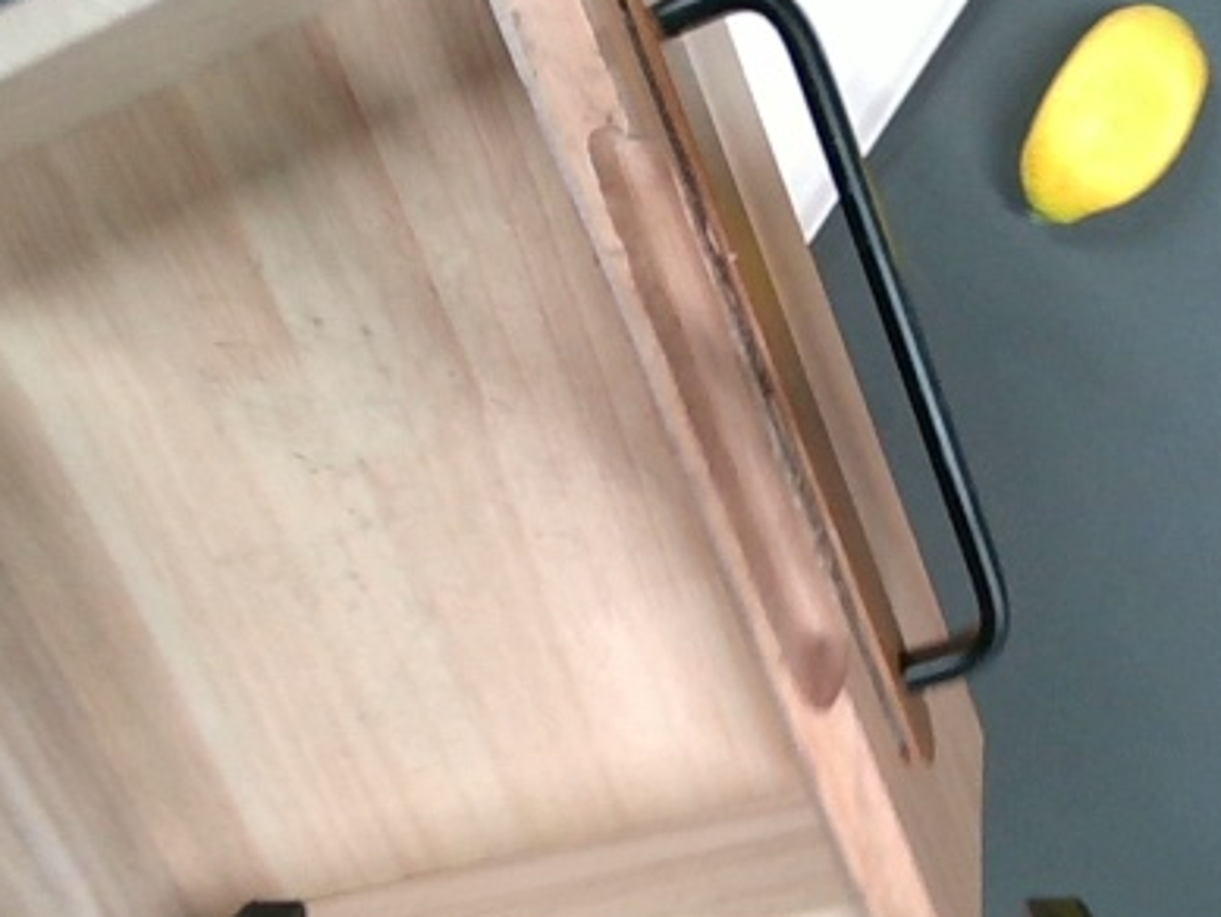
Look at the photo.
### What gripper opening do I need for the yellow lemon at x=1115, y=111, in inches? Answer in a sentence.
The real width of the yellow lemon at x=1115, y=111 is roughly 2.2 in.

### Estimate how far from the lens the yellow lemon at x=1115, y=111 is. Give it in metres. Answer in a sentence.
The yellow lemon at x=1115, y=111 appears at a camera distance of 0.443 m.

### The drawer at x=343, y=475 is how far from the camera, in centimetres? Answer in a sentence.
The estimated depth of the drawer at x=343, y=475 from the camera is 35.2 cm.

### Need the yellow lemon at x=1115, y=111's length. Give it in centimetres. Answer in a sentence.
Based on the photo, the length of the yellow lemon at x=1115, y=111 is estimated at 8.4 cm.

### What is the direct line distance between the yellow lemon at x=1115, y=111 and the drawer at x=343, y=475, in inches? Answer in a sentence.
In the real scene, the yellow lemon at x=1115, y=111 and the drawer at x=343, y=475 are separated by 11.9 in, point to point.

